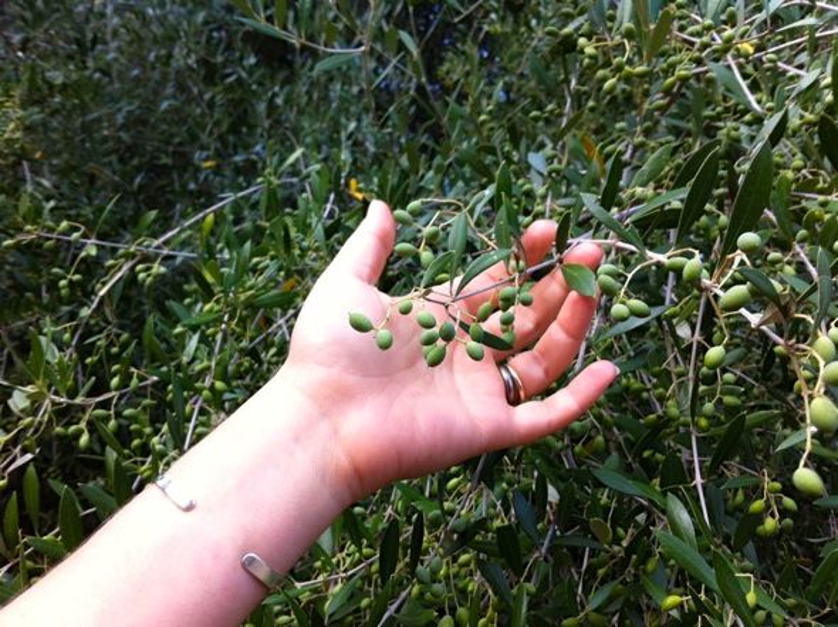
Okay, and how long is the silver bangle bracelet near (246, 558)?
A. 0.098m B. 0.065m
B
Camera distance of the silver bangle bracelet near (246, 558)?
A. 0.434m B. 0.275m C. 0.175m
A
